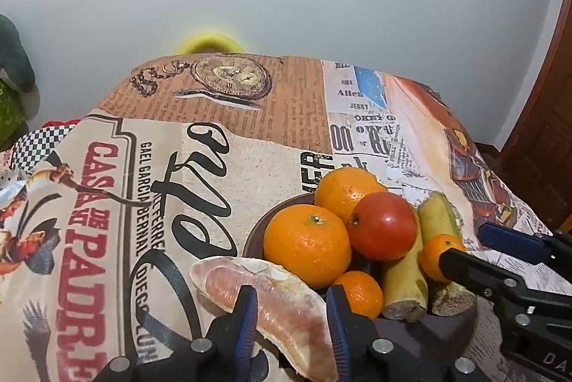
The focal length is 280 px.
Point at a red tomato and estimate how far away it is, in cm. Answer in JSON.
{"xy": [382, 226], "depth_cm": 16.5}
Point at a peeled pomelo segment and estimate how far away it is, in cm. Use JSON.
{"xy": [292, 313], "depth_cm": 15.0}
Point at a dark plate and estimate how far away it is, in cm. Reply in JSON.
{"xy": [434, 338], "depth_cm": 17.1}
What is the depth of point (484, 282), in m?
0.112
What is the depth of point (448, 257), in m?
0.137
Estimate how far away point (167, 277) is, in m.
0.177
